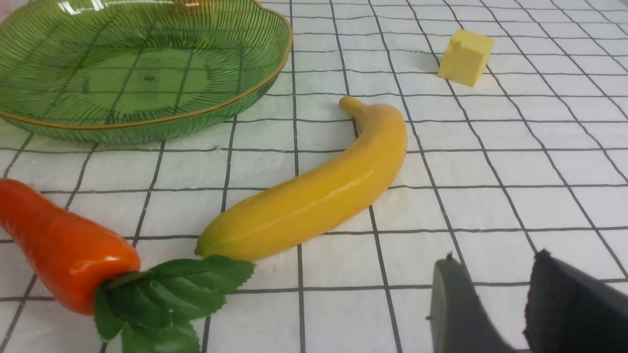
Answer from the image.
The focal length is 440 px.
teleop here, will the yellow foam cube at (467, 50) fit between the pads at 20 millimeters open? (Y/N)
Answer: N
